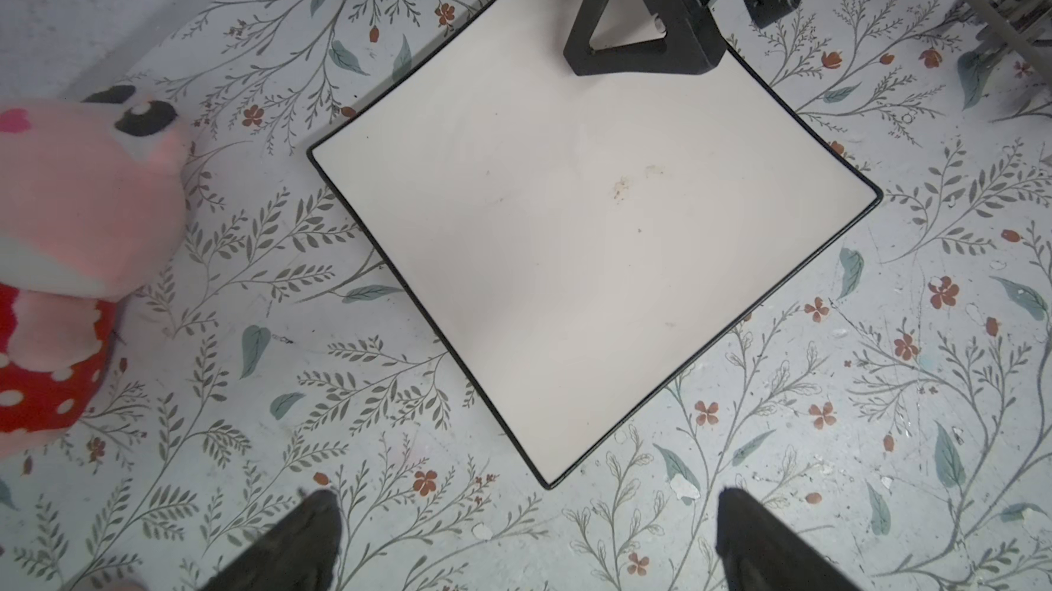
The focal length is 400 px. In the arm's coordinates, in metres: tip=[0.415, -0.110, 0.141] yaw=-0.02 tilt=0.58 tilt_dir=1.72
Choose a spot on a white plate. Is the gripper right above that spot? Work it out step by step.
White plate: pixel (585, 218)
Where the gripper would land: (554, 414)
Gap right in the picture ≈ 0.018 m
Gap up in the picture ≈ 0.099 m
Picture right, in the arm's axes = (cos(yaw), sin(yaw)) = (cos(-0.02), sin(-0.02)) = (1.000, -0.020)
Picture up, in the arm's axes = (-sin(yaw), cos(yaw)) = (0.020, 1.000)
Move = gap right * picture right + gap up * picture up = 0.018 * (1.000, -0.020) + 0.099 * (0.020, 1.000) = (0.020, 0.099) m
Target = tip + move = (0.415, -0.110) + (0.020, 0.099) = (0.435, -0.011) m
Length of the move = sqrt(0.020^2 + 0.099^2) = 0.101 m
Lined up (within 0.02 m)? 0.101 >= 0.02, so no
